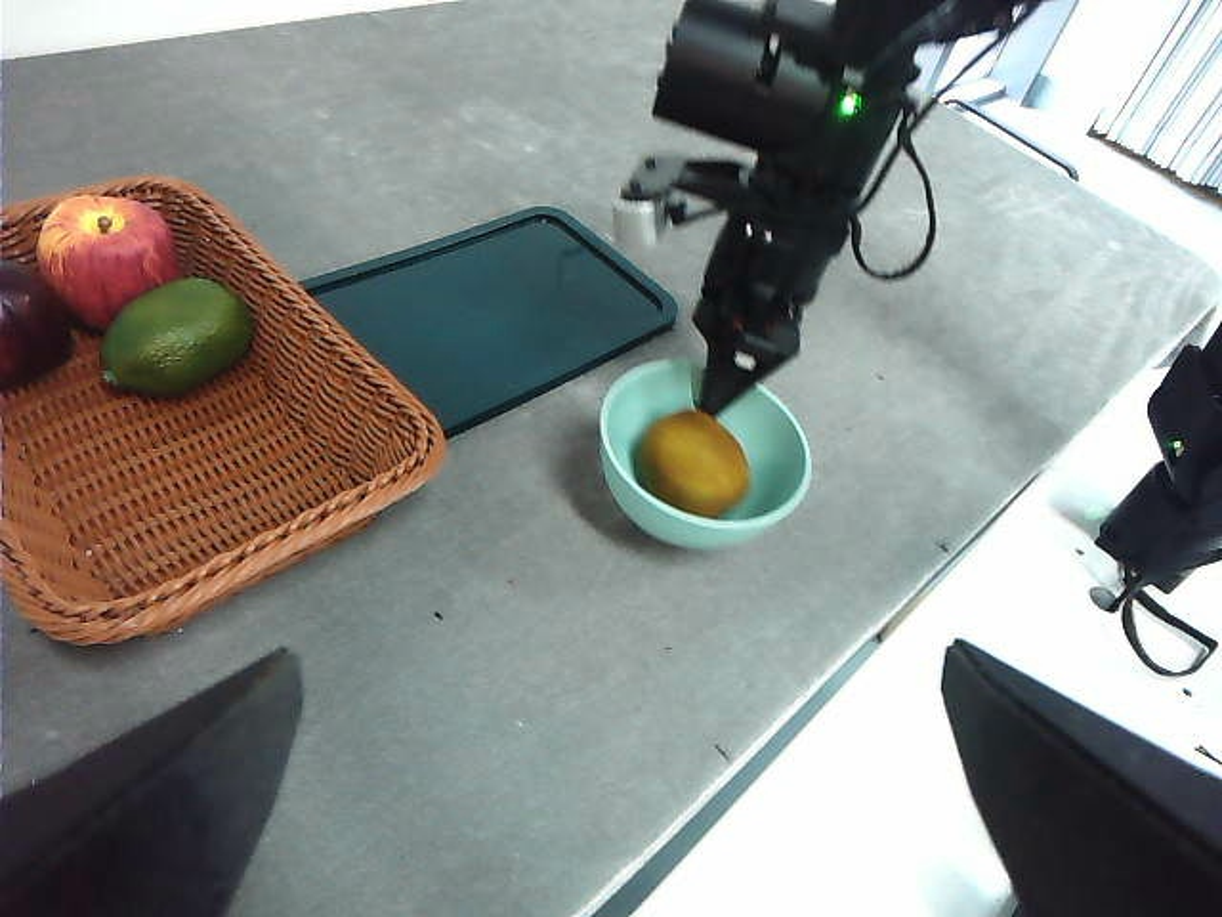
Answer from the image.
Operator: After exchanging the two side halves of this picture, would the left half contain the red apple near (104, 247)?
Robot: no
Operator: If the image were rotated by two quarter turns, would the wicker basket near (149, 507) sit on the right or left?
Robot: right
